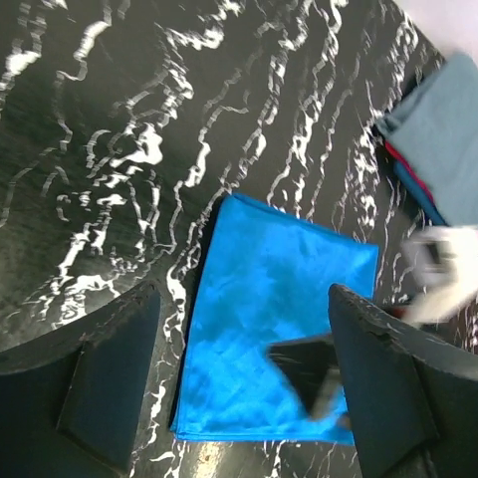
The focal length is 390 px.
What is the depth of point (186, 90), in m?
0.400
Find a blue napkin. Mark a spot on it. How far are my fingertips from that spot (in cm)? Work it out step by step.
Where the fingertips would meet: at (246, 293), depth ≈ 14.9 cm
Blue napkin: at (273, 263), depth ≈ 43.2 cm
Ahead = object depth - fingertip depth = 43.2 - 14.9 = 28.3 cm
Right of the fingertips ≈ 2.6 cm
Down from the fingertips ≈ 0.4 cm
Distance = √(ahead² + right² + down²) = √(28.3² + 2.6² + 0.4²) = 28.4 cm
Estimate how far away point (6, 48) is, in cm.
31.9
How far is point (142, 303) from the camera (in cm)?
12.2
